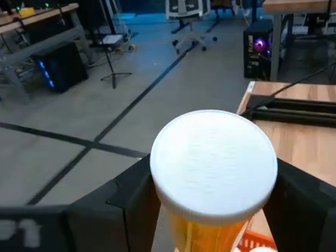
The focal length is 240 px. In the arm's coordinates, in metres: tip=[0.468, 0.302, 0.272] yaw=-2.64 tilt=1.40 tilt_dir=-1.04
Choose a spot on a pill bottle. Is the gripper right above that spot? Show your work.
Pill bottle: pixel (214, 177)
Where the gripper would land: (211, 163)
Gap right in the image ~ 0.001 m
Gap up in the image ~ -0.029 m
Image right, in the arm's axes = (cos(yaw), sin(yaw)) = (cos(-2.64), sin(-2.64)) = (-0.877, -0.481)
Image up, in the arm's axes = (-sin(yaw), cos(yaw)) = (0.481, -0.877)
Move = gap right * image right + gap up * image up = 0.001 * (-0.877, -0.481) + (-0.029) * (0.481, -0.877) = (-0.015, 0.025) m
Goal = tip + move = (0.468, 0.302) + (-0.015, 0.025) = (0.453, 0.327) m
Distance to move = sqrt((-0.015)**2 + 0.025**2) = 0.029 m
Lined up (within 0.02 m)? 0.029 >= 0.02, so no
